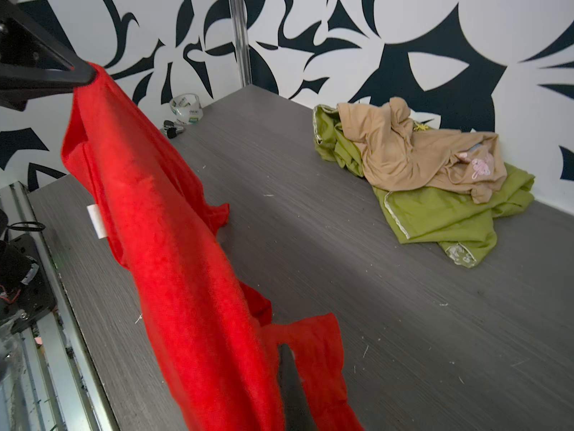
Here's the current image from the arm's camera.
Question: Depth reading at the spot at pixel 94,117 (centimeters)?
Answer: ~18.4 cm

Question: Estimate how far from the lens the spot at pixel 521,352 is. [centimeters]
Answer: ~31.9 cm

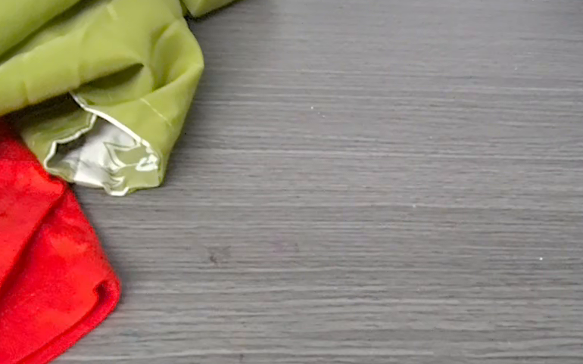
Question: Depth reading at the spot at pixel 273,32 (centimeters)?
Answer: ~30.7 cm

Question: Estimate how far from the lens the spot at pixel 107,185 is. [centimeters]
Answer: ~21.8 cm

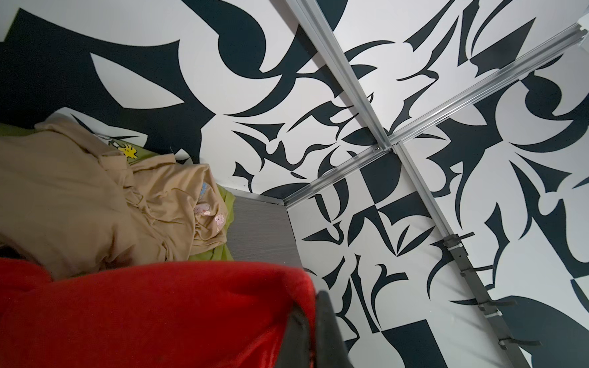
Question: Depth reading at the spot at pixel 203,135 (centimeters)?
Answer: ~45.9 cm

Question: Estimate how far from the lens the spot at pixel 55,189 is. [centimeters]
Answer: ~25.1 cm

